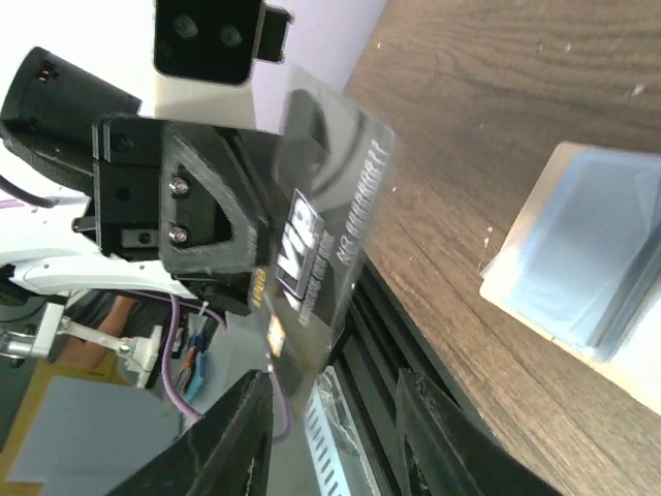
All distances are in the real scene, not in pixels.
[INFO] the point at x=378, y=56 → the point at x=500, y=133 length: 300 mm.
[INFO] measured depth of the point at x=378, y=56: 533 mm.
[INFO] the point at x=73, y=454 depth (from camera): 2954 mm.
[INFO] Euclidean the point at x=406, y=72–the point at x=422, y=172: 152 mm.
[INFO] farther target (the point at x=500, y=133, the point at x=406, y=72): The point at x=406, y=72.
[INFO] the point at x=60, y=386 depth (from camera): 3189 mm.
